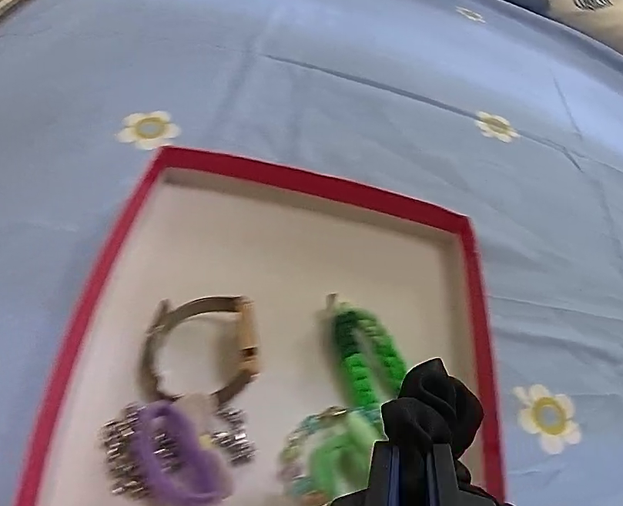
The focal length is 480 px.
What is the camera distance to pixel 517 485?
0.215 metres

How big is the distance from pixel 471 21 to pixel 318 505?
26.05 inches

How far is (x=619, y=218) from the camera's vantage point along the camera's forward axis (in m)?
0.398

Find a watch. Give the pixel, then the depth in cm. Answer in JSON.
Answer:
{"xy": [208, 341], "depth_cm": 24.2}

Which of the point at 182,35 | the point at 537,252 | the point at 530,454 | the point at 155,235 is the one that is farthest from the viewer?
the point at 182,35

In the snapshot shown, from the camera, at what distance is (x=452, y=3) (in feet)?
2.122

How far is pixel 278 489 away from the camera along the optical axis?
197 millimetres

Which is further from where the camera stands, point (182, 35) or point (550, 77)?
point (550, 77)

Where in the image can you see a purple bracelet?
(172,469)

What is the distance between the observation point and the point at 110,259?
0.245m

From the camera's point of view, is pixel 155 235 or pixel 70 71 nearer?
pixel 155 235

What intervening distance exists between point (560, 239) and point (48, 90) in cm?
45.3

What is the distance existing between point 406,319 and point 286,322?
0.237ft

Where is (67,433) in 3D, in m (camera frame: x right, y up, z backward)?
(-0.119, -0.077, -0.192)

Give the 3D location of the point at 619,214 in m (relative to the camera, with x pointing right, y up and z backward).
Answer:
(0.301, 0.050, -0.403)

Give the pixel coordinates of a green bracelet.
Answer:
(362, 354)

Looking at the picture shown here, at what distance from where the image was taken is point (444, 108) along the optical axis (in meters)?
0.436

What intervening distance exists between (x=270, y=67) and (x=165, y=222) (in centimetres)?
20.5

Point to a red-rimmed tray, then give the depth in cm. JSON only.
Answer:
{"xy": [479, 323], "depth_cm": 25.7}

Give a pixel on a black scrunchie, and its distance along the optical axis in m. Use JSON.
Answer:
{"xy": [435, 404], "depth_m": 0.118}

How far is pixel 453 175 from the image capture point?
0.373 m

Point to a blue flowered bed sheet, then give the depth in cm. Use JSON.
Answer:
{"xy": [585, 154], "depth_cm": 45.6}

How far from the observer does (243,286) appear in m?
0.268
